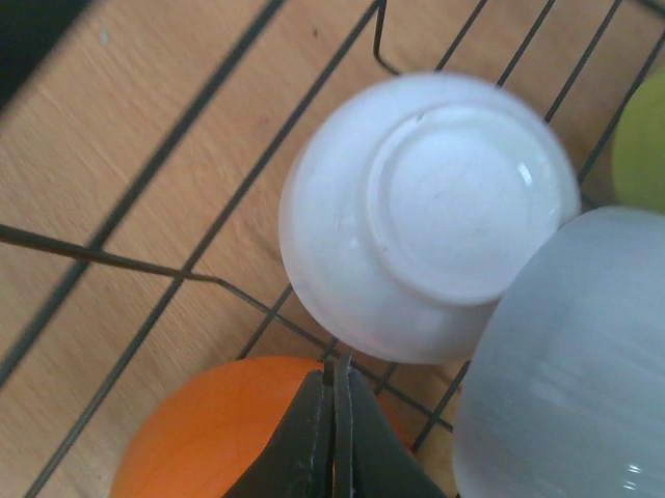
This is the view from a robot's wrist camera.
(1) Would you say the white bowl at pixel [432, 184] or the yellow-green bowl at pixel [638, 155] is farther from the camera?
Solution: I'd go with the yellow-green bowl.
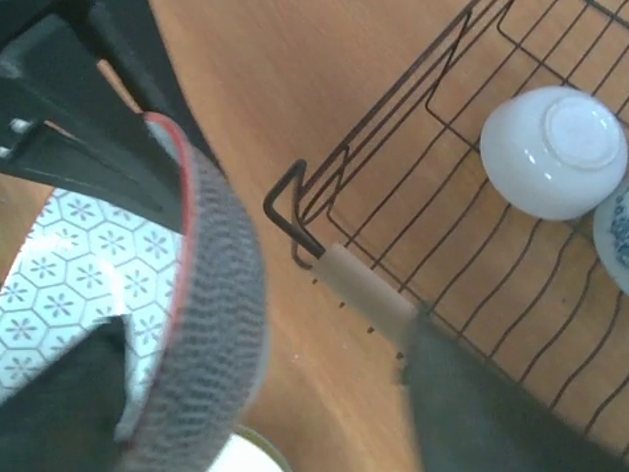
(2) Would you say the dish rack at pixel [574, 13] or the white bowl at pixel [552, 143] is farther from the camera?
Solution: I'd go with the dish rack.
